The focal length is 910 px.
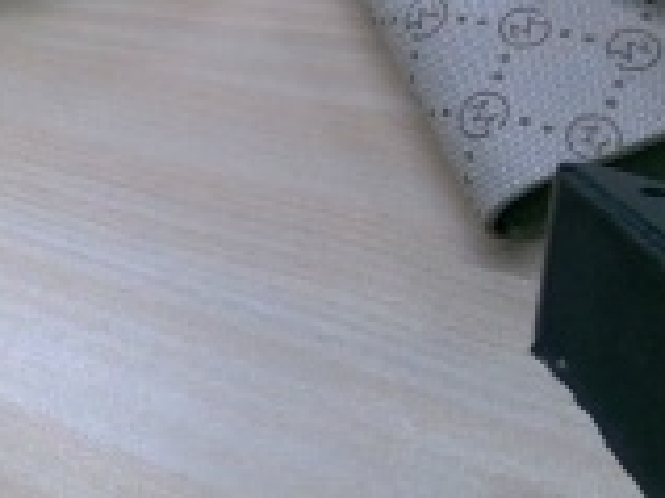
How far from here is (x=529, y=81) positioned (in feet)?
0.53

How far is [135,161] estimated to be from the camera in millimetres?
187

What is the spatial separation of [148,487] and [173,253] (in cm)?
4.5

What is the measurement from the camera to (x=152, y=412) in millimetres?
161

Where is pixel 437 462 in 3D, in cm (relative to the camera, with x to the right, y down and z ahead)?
(1.6, 3.3, 15.3)

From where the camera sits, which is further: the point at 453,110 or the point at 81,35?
the point at 81,35

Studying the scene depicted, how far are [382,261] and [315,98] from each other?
1.60 inches

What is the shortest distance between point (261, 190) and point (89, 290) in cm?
3.9

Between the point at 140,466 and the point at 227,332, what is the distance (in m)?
0.03

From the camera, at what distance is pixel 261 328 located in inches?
6.55

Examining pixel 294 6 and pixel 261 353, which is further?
pixel 294 6

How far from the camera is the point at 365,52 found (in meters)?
0.20

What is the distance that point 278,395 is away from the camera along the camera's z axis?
0.526 feet

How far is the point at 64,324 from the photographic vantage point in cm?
17.0

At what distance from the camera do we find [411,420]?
0.513 ft

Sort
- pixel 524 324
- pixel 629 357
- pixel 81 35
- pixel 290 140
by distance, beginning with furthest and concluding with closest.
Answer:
pixel 81 35 → pixel 290 140 → pixel 524 324 → pixel 629 357

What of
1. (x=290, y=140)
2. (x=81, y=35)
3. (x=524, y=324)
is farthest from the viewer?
(x=81, y=35)

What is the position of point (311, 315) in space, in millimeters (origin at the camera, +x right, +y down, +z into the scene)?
(-4, 12, 167)

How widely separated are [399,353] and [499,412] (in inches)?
0.72

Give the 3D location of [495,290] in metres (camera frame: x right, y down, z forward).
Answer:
(0.027, 0.007, 0.166)

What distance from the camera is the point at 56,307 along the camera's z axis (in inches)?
6.78

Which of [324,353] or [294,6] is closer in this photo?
[324,353]

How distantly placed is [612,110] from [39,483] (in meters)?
0.12
